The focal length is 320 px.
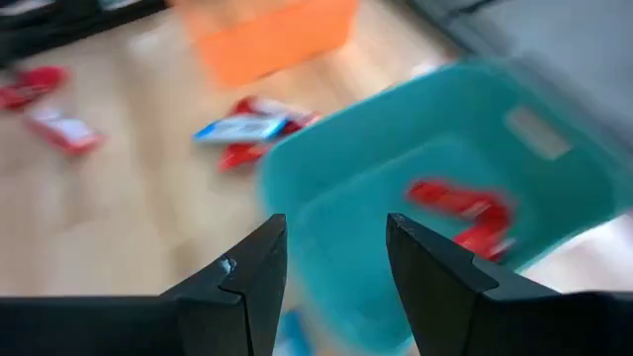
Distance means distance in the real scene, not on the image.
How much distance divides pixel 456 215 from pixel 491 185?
47mm

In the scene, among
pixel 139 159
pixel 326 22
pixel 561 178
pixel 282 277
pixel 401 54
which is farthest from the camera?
pixel 401 54

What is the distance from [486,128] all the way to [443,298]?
0.232 metres

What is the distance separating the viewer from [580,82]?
1.157 ft

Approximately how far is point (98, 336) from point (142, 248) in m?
0.265

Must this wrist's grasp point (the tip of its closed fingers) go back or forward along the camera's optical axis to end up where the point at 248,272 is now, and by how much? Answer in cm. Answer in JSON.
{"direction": "back", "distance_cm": 4.2}

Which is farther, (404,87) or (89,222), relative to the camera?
(89,222)

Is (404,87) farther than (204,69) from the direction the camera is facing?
No

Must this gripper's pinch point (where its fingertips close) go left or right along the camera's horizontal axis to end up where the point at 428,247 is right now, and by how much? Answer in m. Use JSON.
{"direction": "right", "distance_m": 0.019}

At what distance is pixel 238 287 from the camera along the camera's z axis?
0.199 feet

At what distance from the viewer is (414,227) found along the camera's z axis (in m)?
0.097

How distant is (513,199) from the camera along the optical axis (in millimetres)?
259

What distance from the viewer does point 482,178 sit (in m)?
0.276

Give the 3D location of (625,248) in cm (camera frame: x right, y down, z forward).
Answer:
(23.8, 5.6, 24.4)

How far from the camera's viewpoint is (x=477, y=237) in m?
0.233

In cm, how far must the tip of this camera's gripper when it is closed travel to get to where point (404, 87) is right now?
16.2

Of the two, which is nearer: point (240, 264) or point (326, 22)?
point (240, 264)

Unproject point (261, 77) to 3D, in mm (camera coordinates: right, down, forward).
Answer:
(-60, -110, 362)

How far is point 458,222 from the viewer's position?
0.258 meters

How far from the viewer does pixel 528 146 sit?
240 mm

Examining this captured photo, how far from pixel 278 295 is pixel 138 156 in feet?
0.943

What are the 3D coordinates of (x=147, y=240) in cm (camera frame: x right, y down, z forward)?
(-14.2, 5.6, 27.2)

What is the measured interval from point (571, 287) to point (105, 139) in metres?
0.434

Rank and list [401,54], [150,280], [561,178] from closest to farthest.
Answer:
[561,178] → [150,280] → [401,54]

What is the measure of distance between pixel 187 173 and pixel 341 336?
21.4cm

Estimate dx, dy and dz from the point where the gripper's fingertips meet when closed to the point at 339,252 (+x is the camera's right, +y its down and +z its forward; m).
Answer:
(0.009, 0.042, 0.145)

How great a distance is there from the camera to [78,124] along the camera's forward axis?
0.336 m
